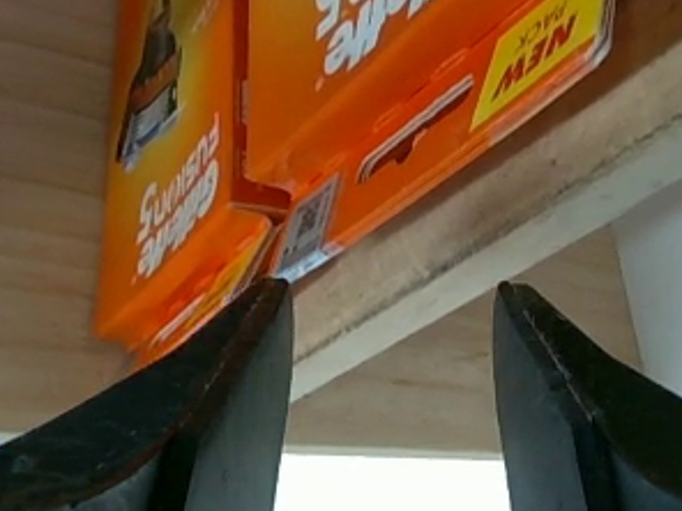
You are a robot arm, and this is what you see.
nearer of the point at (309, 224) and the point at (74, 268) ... the point at (309, 224)
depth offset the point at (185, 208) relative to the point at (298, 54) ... 48 mm
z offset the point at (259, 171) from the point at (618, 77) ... 54 mm
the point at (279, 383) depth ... 140 mm
